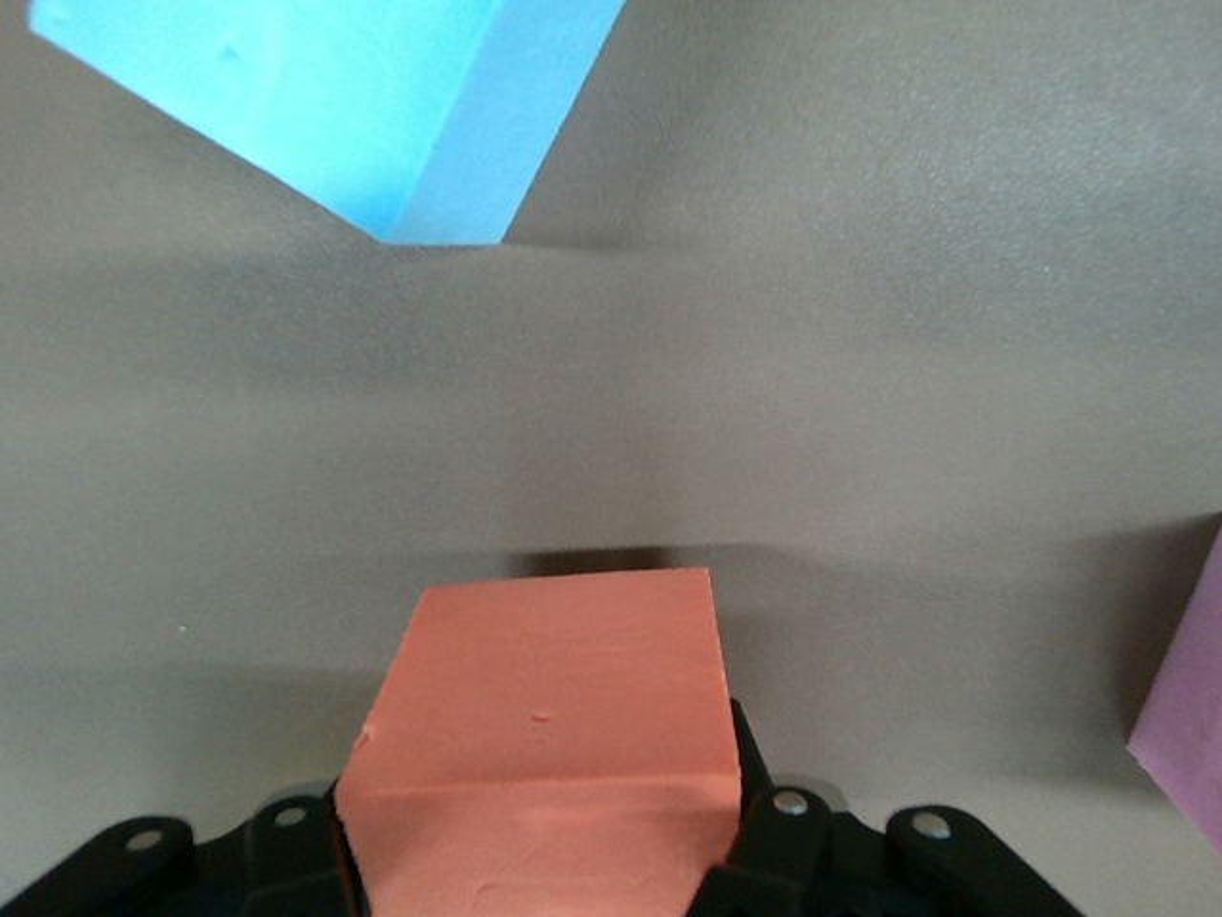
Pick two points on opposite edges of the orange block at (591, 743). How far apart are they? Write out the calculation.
Actual span ≈ 6.0 cm
Edges: (358, 743), (734, 743)
Span in the image = 734 - 358 = 376 px
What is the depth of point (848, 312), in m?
0.159
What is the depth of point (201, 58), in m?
0.103
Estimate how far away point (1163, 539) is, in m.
0.162
